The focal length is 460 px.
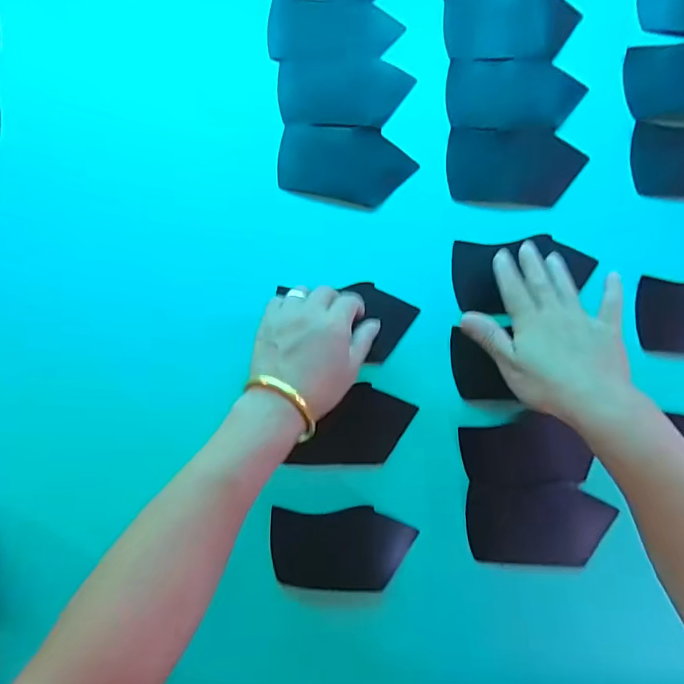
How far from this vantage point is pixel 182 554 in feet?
0.94

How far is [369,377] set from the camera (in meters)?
0.44

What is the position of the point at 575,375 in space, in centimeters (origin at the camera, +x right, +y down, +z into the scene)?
(16.5, 2.4, 32.5)

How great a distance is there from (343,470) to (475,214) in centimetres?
27.9

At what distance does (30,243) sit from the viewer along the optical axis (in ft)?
1.58

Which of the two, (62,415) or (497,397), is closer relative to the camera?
(497,397)

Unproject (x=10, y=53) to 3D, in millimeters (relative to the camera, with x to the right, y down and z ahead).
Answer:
(-353, -307, 488)

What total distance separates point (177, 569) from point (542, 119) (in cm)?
50.0

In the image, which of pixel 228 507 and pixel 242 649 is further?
pixel 242 649

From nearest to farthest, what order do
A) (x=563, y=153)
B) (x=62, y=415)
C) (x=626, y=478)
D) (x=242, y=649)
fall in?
(x=626, y=478), (x=242, y=649), (x=563, y=153), (x=62, y=415)

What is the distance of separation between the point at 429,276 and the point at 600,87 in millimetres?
253

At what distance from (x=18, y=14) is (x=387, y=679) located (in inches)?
30.47

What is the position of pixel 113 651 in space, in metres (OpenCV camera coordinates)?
(-0.128, 0.173, 0.257)

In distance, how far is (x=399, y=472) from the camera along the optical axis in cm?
43.0

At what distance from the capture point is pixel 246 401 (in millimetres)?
338

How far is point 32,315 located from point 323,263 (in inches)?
12.34

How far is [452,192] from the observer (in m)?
0.45

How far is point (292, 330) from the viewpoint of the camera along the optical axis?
13.91 inches

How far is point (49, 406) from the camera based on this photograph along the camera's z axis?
49.7cm

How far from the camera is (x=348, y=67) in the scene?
1.533 feet

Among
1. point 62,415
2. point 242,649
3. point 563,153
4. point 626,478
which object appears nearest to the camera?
point 626,478

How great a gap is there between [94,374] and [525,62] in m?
0.57
